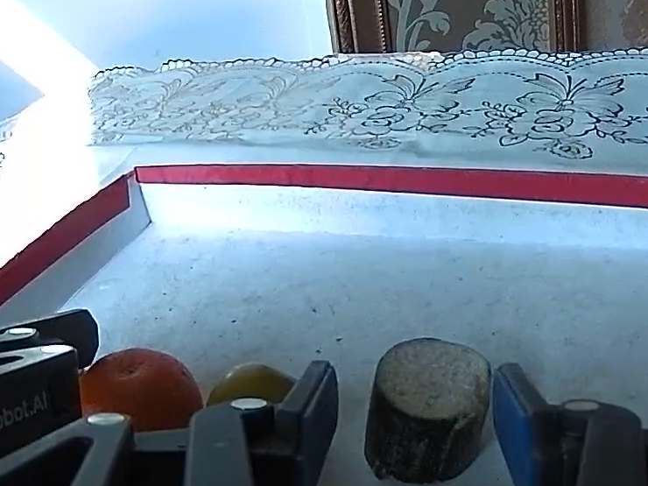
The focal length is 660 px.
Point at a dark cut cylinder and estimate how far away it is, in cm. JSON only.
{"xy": [426, 411], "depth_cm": 16.6}
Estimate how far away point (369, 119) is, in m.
0.468
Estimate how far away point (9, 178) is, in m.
0.444
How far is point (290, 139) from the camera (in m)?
0.444
